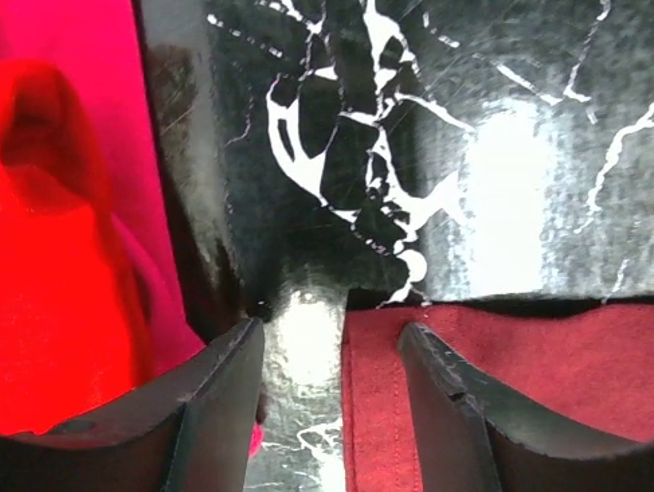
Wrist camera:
**Estimate the distance from the camera to the surface at [58, 190].**
10.2 cm.

**From the camera's point of view, which is nearer: the surface at [255, 43] or the surface at [16, 225]?**
The surface at [16, 225].

**Is the separation between the surface at [75, 362] and the camera under 20 cm?**
Yes.

**How much is the distance from the surface at [58, 190] to the surface at [16, 225]?**
1.3 cm.

**Would you say the surface at [250, 258] sits under 30 cm away from the camera?**
Yes.

**What's the z-distance of the surface at [572, 313] from the camera?**
14.9 cm.

**Guess how far the surface at [352, 343] is from the lens.**
15.6 cm.

